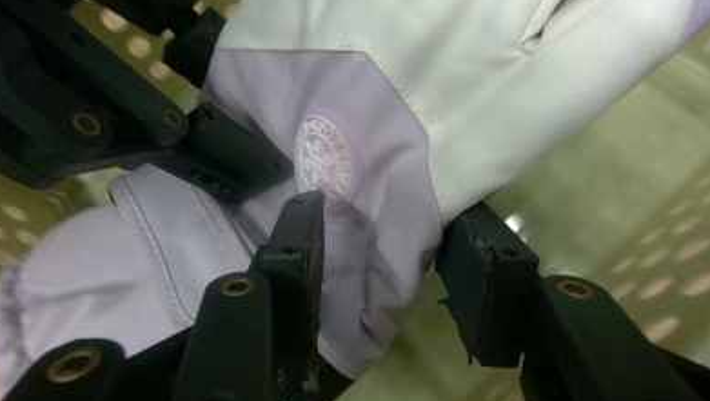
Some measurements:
From where the picture was taken, the spot at pixel (442,242) is about 9.2 centimetres away.
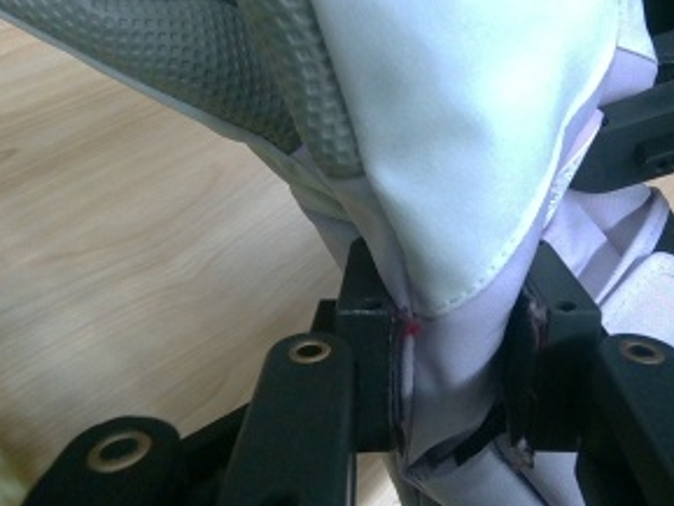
From where the picture was taken, the spot at pixel (539,425) is about 7.5 centimetres away.
